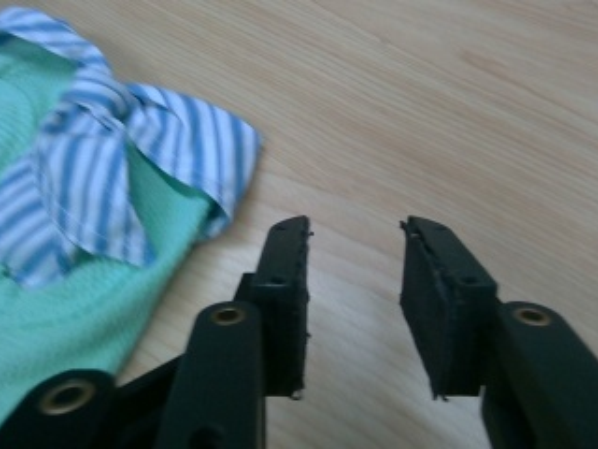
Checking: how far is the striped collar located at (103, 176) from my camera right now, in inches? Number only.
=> 5.7
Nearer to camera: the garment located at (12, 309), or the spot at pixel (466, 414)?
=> spot at pixel (466, 414)
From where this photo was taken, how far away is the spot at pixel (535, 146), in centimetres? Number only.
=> 15.5
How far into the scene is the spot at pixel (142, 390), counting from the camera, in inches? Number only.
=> 2.4
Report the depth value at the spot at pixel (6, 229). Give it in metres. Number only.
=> 0.147
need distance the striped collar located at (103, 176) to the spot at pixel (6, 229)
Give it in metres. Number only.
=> 0.039
